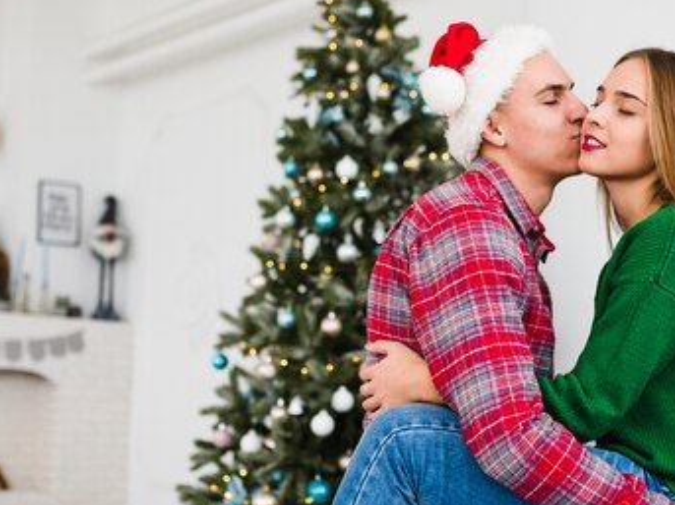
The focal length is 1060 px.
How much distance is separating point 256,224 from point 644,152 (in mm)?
3614

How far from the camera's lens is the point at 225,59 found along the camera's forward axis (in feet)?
18.4

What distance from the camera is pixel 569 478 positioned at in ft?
4.60

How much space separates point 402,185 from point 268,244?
1.64 feet

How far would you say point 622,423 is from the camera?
62.1 inches

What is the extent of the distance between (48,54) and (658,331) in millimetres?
5055

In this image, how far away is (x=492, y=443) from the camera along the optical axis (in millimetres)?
1425

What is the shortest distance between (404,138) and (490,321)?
79.6 inches

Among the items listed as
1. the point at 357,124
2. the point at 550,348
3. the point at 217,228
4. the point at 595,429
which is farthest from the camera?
the point at 217,228

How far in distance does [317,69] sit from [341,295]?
79cm

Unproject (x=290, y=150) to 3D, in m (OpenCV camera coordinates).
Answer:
(-0.15, -0.33, 3.49)

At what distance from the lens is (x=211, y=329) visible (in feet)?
17.8

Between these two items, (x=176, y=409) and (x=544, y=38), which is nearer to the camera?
(x=544, y=38)

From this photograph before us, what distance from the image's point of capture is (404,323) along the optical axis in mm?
1774

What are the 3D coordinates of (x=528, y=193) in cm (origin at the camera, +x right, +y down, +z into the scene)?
(35, -11, 195)

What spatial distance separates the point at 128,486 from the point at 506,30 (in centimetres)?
425

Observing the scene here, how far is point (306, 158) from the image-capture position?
347cm

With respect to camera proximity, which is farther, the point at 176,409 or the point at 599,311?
the point at 176,409

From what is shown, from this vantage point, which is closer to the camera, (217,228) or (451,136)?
(451,136)

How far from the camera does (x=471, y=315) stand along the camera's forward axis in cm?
152

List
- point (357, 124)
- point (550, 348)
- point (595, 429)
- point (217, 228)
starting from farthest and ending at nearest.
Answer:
point (217, 228)
point (357, 124)
point (550, 348)
point (595, 429)

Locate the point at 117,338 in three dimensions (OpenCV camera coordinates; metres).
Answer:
(-1.18, 0.47, 5.76)

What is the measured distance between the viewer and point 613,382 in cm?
147
